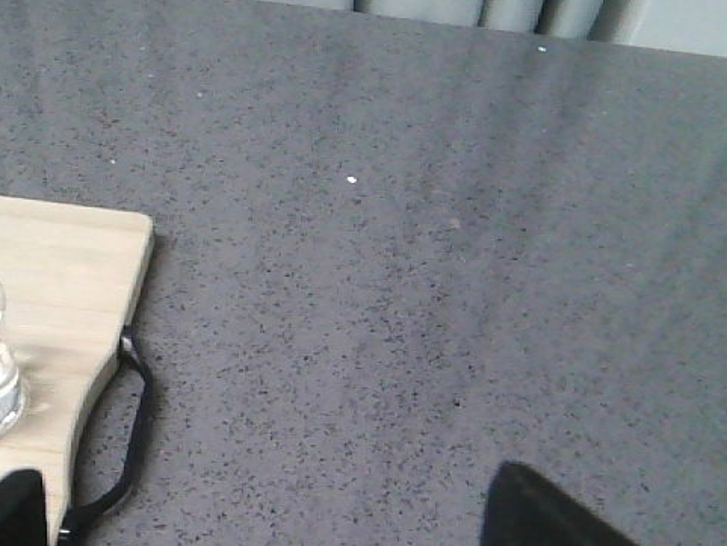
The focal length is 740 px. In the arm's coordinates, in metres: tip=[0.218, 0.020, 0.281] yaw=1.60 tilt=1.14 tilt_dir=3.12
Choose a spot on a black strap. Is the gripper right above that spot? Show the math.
Black strap: at (79, 521)
Spot straight below the gripper: below the picture
Gap right in the picture ≈ -0.061 m
Gap up in the picture ≈ 0.087 m
Picture right, in the arm's axes = (cos(yaw), sin(yaw)) = (cos(1.60), sin(1.60)) = (-0.029, 1.000)
Picture up, in the arm's axes = (-sin(yaw), cos(yaw)) = (-1.000, -0.029)
Move = gap right × picture right + gap up × picture up = -0.061 × (-0.029, 1.000) + 0.087 × (-1.000, -0.029) = (-0.085, -0.064) m
Goal = tip + move = (0.218, 0.020) + (-0.085, -0.064) = (0.133, -0.044) m
Distance to move = √((-0.085)² + (-0.064)²) = 0.106 m
Lined up (within 0.02 m)? 0.106 ≥ 0.02, so no
